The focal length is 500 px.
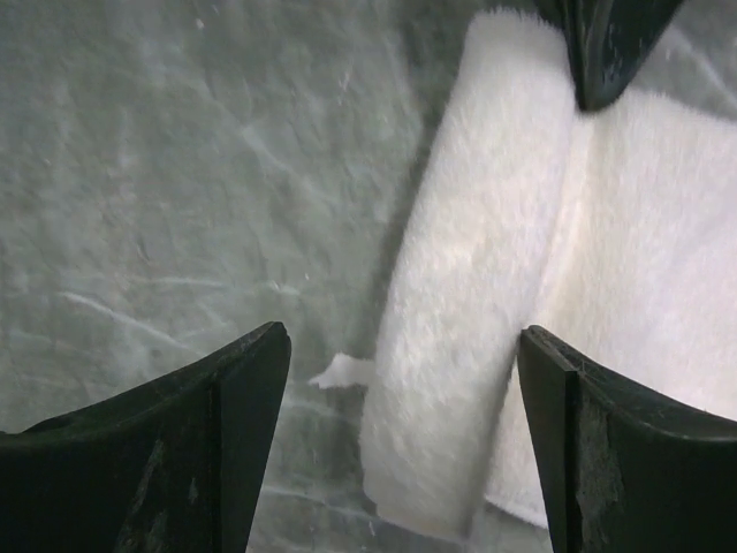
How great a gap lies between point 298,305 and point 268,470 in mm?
55

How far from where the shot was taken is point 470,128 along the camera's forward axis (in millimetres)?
157

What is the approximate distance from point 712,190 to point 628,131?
3.7cm

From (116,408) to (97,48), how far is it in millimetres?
134

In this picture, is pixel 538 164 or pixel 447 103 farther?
pixel 447 103

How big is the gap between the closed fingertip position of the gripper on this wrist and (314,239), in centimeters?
4.8

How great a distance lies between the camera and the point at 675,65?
7.46 inches

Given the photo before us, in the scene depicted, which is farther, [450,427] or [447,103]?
[447,103]

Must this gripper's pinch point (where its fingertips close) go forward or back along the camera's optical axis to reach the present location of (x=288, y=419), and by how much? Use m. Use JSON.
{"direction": "forward", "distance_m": 0.020}

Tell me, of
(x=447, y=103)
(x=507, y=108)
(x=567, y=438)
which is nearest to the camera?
(x=567, y=438)

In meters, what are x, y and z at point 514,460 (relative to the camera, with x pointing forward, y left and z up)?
(0.165, -0.049, -0.062)

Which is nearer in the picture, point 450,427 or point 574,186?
point 450,427

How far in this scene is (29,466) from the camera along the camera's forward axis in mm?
56

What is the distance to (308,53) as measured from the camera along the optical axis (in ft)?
0.58

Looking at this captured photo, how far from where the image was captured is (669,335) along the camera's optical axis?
0.542ft

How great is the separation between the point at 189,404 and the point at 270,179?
0.10 metres

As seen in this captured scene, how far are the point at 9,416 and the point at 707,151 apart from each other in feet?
0.80

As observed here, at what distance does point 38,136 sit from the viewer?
0.549 ft

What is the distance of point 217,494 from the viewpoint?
4.00 inches

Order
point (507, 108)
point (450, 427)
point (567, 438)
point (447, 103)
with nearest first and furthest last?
point (567, 438)
point (450, 427)
point (507, 108)
point (447, 103)

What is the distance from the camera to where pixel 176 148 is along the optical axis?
0.17m

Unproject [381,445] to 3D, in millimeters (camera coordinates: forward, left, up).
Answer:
(142, -4, -48)

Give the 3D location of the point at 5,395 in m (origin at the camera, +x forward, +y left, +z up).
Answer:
(0.163, 0.109, -0.036)

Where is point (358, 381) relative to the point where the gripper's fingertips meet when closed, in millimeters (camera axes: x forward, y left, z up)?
(23, 13, -18)

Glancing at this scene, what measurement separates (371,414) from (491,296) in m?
0.05

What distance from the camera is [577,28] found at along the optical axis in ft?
0.51

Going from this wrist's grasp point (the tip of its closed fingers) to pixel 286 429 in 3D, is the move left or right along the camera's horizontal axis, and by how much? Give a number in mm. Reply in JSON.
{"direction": "left", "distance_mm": 37}
